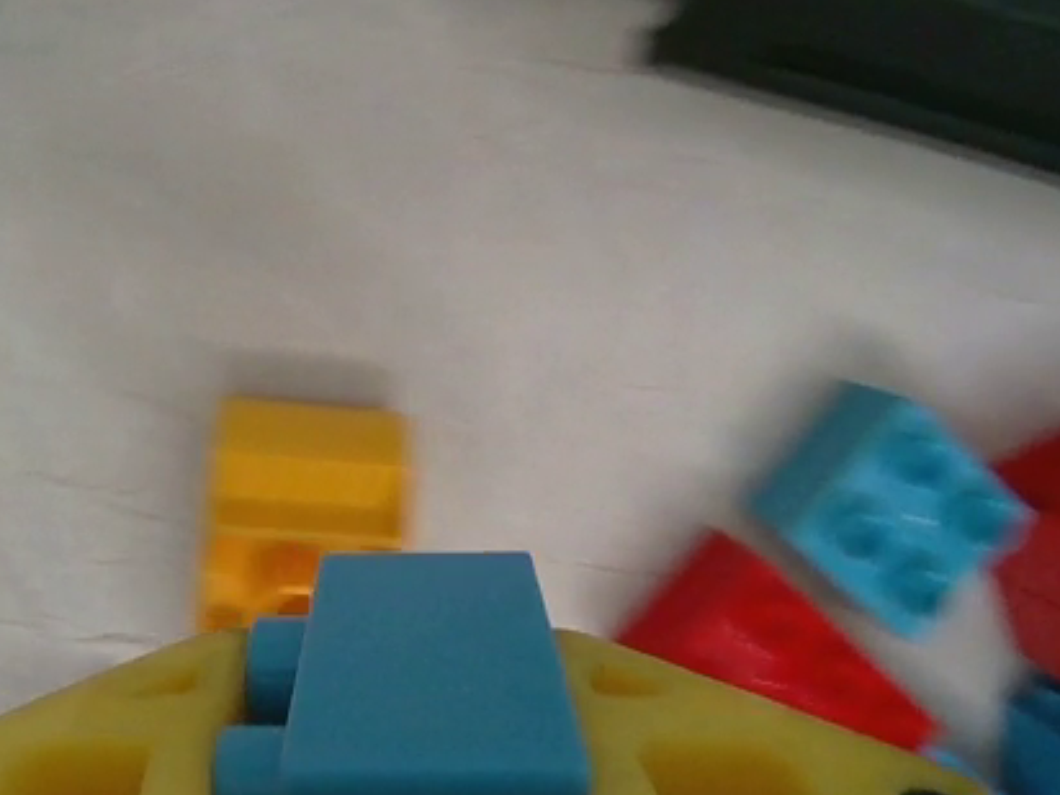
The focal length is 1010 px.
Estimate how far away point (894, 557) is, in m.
0.171
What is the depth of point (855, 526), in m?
0.170
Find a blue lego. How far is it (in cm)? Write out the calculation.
Position in the image: (878, 495)
Opposite edges: (829, 577), (951, 437)
Size in the image = √((951 − 829)² + (577 − 437)²) = 186 px
True size ≈ 3.1 cm
Depth = focal length × true size ÷ size in the image = 1010 × 3.1 ÷ 186 = 16.8 cm
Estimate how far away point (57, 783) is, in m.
0.071
